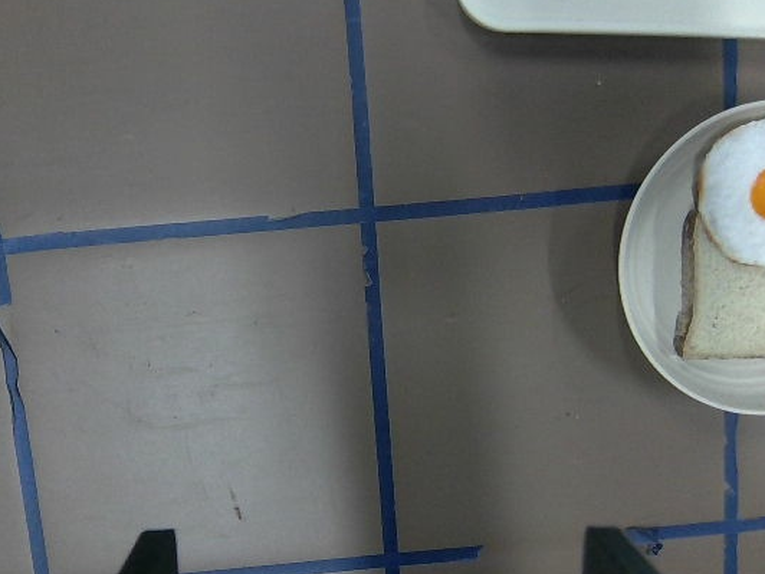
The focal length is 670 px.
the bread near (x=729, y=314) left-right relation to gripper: right
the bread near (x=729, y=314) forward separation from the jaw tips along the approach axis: 0.28 meters
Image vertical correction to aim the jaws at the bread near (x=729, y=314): up
